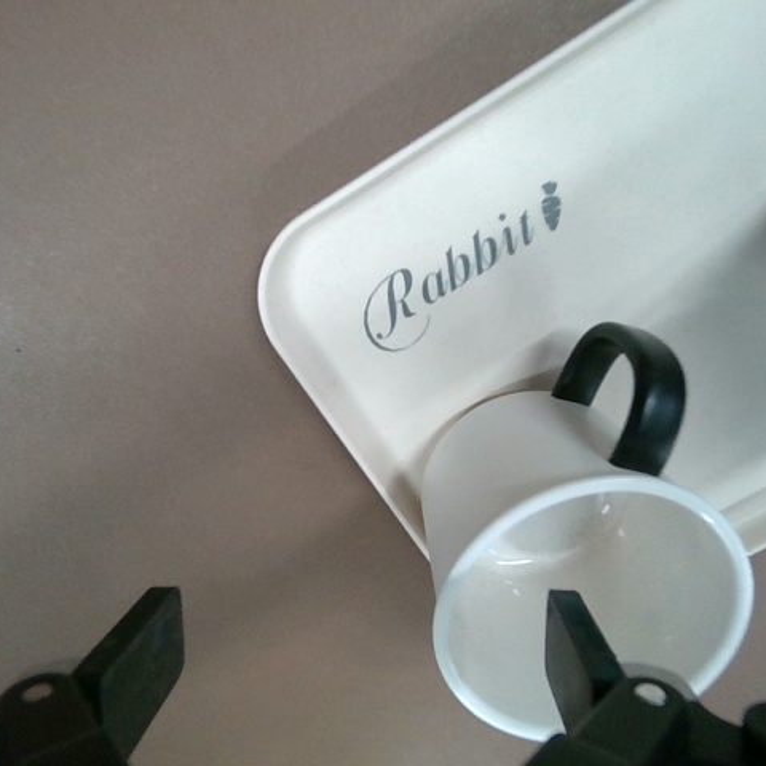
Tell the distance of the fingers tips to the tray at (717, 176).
About 19.6 cm.
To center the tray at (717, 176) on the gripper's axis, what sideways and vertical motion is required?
12.4 cm to the right; 13.4 cm up.
